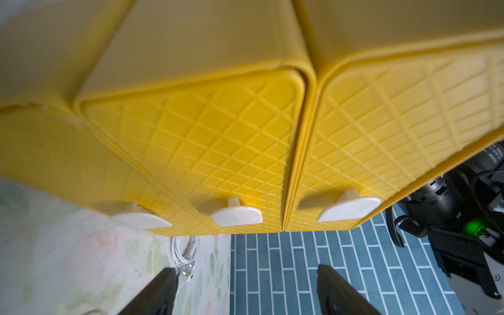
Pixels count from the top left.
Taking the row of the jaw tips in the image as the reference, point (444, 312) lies below it.
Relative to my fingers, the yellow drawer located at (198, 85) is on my left.
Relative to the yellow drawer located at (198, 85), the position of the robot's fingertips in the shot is lower.
